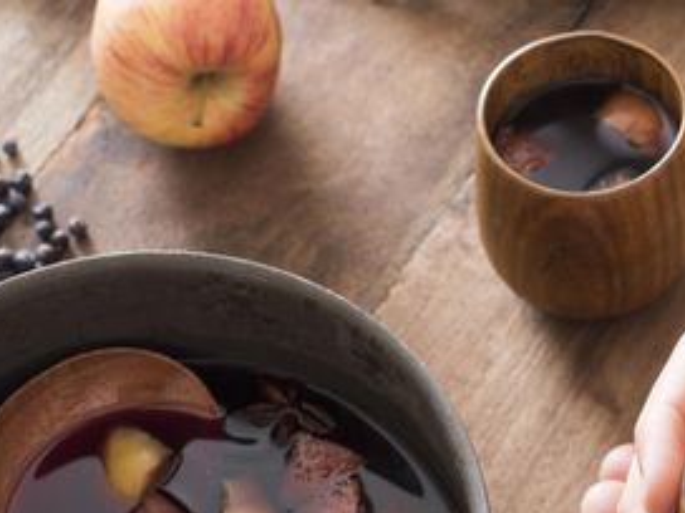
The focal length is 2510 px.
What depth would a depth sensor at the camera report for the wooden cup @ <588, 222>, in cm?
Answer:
78.3
